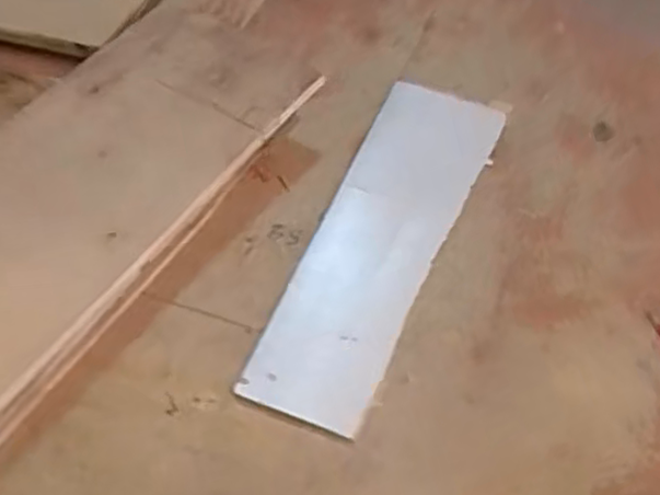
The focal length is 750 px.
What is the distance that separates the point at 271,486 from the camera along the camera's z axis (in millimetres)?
565

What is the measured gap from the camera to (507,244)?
71.9 centimetres

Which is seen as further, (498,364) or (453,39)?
(453,39)

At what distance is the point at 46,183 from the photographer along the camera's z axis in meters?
0.663

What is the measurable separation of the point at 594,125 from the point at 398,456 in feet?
1.583

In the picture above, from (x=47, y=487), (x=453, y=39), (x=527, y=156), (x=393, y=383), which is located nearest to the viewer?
(x=47, y=487)

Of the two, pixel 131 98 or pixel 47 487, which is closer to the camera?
pixel 47 487

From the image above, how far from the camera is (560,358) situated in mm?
646

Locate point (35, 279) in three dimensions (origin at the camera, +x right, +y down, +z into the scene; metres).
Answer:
(-0.227, 0.025, 0.595)

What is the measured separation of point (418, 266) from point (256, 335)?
0.545 feet

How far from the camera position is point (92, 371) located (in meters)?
0.619

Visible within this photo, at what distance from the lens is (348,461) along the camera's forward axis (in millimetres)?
578

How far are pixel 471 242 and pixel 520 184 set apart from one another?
0.324 ft

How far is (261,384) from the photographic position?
0.612 meters

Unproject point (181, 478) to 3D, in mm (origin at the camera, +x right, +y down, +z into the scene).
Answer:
(-111, 172, 567)

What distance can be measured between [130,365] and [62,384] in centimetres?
5.4

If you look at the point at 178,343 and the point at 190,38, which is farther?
the point at 190,38

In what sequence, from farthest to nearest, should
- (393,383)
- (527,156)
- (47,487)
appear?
(527,156) → (393,383) → (47,487)

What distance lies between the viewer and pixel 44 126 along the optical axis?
2.316ft

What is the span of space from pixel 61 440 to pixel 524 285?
41.5 cm

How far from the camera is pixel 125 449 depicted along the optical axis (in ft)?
1.897

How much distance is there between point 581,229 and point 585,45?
0.344 m

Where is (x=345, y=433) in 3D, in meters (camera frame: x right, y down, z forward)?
(0.012, 0.146, 0.592)
